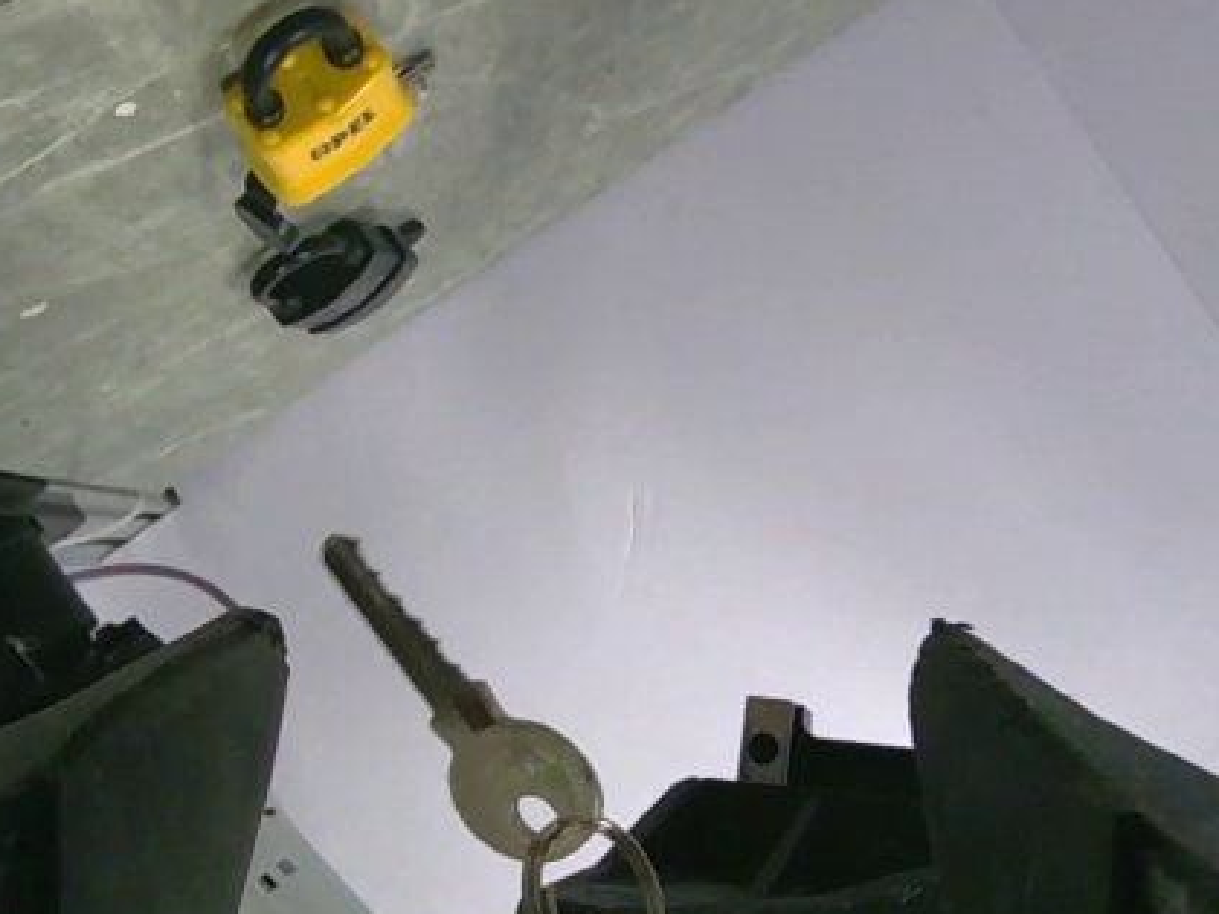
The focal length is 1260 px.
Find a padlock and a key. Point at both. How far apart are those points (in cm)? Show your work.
Padlock: pixel (317, 97), depth ~ 33.4 cm
Key: pixel (515, 758), depth ~ 14.4 cm
Gap across the image ~ 15.4 cm
Depth gap = 33.4 - 14.4 = 19.0 cm
Straight-line distance = sqrt(gap across the image**2 + depth gap**2) = sqrt(15.4**2 + 19.0**2) = 24.5 cm
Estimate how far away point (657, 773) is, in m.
0.899
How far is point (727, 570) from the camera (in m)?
0.913
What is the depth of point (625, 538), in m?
0.904
